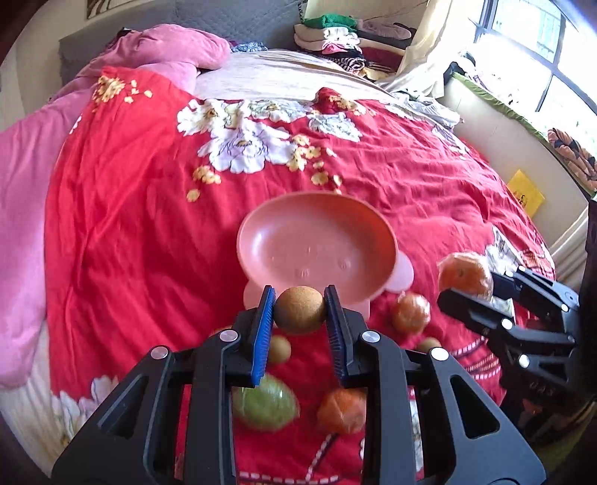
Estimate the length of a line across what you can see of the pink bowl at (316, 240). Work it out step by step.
Physical size ≈ 15.5 cm
Edges: (238, 231), (397, 259)
Size in the image = √((397 − 238)² + (259 − 231)²) = 161 px
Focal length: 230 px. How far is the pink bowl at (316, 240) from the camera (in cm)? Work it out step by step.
Distance from the camera = focal length × physical size / size in the image = 230 × 15.5 / 161 = 22.1 cm
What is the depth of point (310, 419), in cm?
14.0
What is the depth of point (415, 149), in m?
0.369
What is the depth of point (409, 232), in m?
0.255
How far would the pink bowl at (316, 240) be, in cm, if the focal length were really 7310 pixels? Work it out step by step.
Distance from the camera = focal length × physical size / size in the image = 7310 × 15.5 / 161 = 703.8 cm
